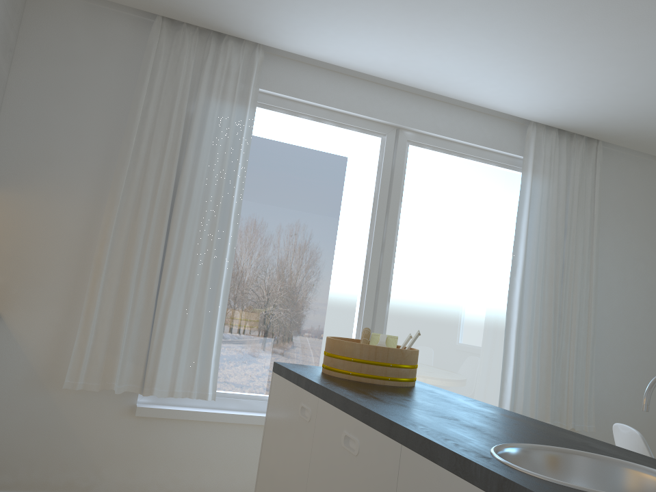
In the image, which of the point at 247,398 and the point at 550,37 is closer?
the point at 550,37

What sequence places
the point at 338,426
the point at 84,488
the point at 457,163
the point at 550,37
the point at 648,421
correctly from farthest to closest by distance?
the point at 648,421
the point at 457,163
the point at 84,488
the point at 550,37
the point at 338,426

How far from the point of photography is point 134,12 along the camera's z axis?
3437 millimetres

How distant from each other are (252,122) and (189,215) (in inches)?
27.4

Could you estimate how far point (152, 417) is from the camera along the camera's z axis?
3379 millimetres

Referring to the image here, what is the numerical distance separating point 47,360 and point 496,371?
2.84 metres

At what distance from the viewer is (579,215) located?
14.4ft

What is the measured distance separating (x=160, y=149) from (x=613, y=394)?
360 cm

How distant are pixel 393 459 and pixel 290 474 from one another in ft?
2.57

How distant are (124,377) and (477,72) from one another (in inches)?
104

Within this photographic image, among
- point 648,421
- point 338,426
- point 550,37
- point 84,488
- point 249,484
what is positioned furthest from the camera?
point 648,421

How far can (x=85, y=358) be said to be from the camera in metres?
3.19

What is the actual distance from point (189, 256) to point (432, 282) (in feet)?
5.45

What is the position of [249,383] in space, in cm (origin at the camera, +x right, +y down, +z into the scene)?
(-47, 82, 366)

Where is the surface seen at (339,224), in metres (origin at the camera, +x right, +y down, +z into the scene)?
(0.08, -0.14, 3.91)

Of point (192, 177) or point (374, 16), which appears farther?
point (192, 177)

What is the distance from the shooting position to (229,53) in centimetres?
356

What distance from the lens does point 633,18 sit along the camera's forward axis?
2731 millimetres

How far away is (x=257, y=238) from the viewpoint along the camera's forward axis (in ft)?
12.2

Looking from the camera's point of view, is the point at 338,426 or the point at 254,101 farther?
the point at 254,101

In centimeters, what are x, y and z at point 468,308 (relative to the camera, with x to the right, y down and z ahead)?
(97, 43, 420)

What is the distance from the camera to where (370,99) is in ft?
12.9

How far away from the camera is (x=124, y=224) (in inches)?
130
